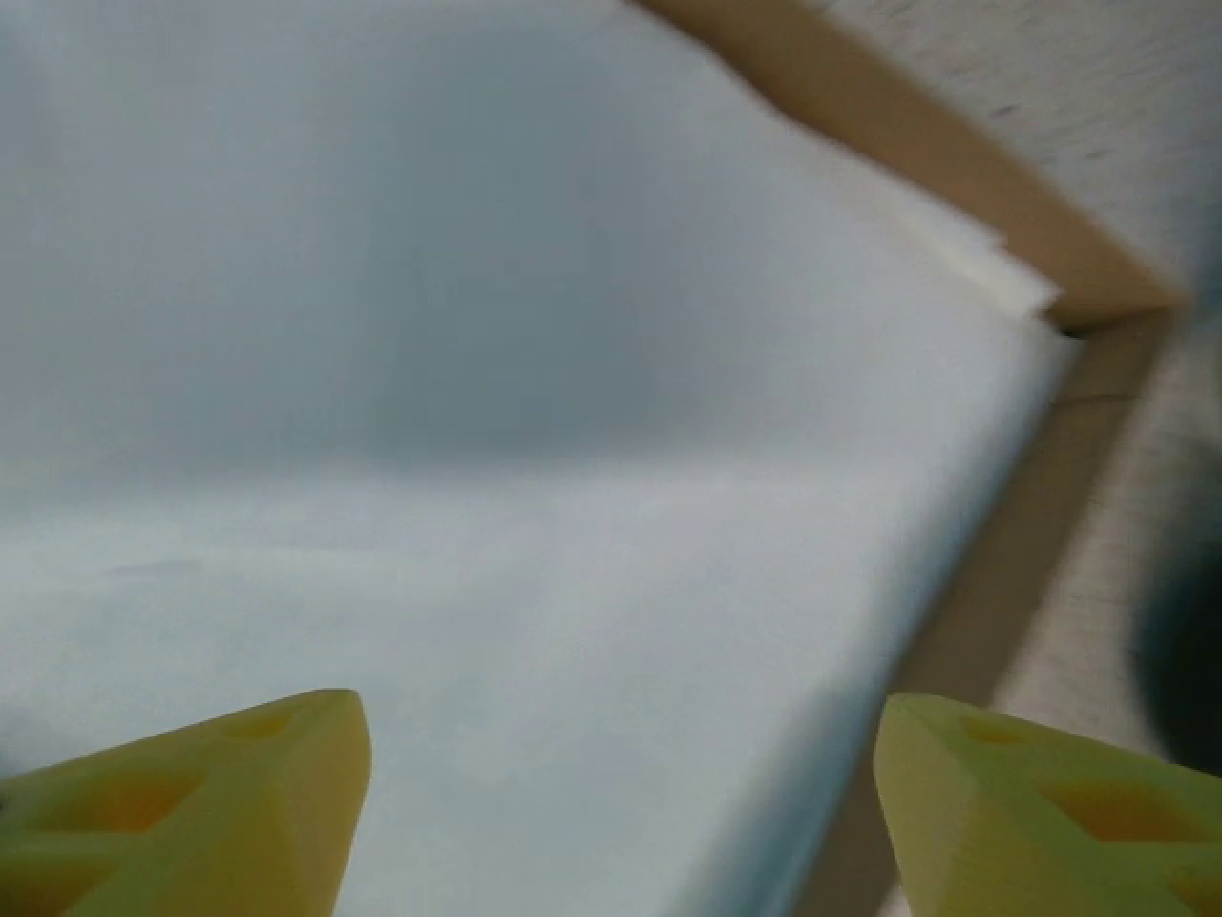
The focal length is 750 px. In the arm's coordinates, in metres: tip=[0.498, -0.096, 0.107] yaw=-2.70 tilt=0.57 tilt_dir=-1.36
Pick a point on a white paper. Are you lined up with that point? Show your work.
White paper: pixel (478, 383)
Going straight down, the gripper lands at: (577, 646)
Gap right in the image ≈ -0.022 m
Gap up in the image ≈ 0.055 m
Image right, in the arm's axes = (cos(yaw), sin(yaw)) = (cos(-2.70), sin(-2.70)) = (-0.904, -0.427)
Image up, in the arm's axes = (-sin(yaw), cos(yaw)) = (0.427, -0.904)
Move = gap right × image right + gap up × image up = -0.022 × (-0.904, -0.427) + 0.055 × (0.427, -0.904) = (0.043, -0.040) m
New position = tip + move = (0.498, -0.096) + (0.043, -0.040) = (0.541, -0.136) m
Distance to move = √(0.043² + (-0.040)²) = 0.059 m
Lined up (within 0.02 m)? 0.059 ≥ 0.02, so no
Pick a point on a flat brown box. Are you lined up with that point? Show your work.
Flat brown box: pixel (955, 172)
Going straight down, the gripper lands at: (577, 646)
Gap right in the image ≈ 0.076 m
Gap up in the image ≈ 0.099 m
Image right, in the arm's axes = (cos(yaw), sin(yaw)) = (cos(-2.70), sin(-2.70)) = (-0.904, -0.427)
Image up, in the arm's axes = (-sin(yaw), cos(yaw)) = (0.427, -0.904)
Move = gap right × image right + gap up × image up = 0.076 × (-0.904, -0.427) + 0.099 × (0.427, -0.904) = (-0.026, -0.122) m
New position = tip + move = (0.498, -0.096) + (-0.026, -0.122) = (0.472, -0.218) m
Distance to move = √((-0.026)² + (-0.122)²) = 0.125 m
Lined up (within 0.02 m)? 0.125 ≥ 0.02, so no
